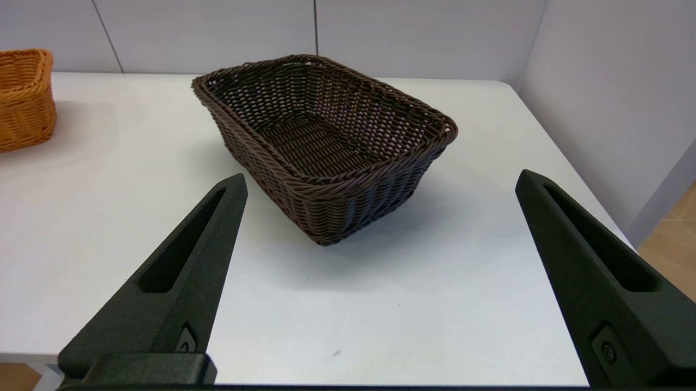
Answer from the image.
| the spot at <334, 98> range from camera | 48.0 cm |
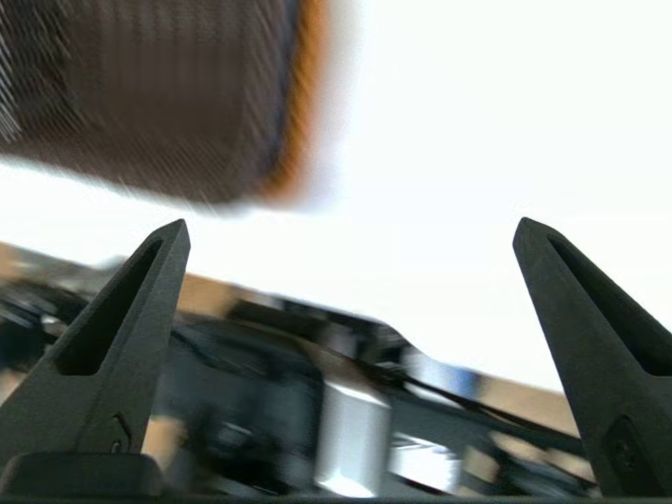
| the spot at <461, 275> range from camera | 37.7 cm |
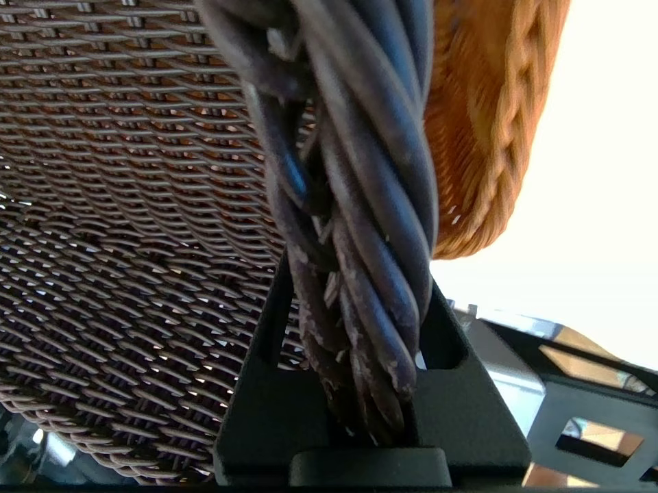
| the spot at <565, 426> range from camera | 37.0 cm |
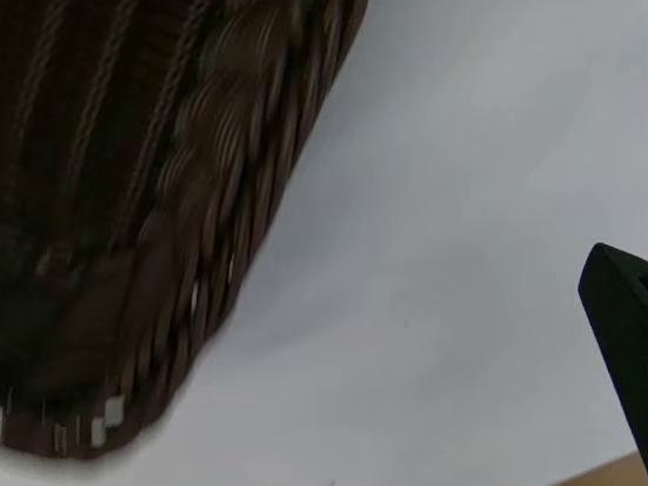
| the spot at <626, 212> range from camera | 26.4 cm |
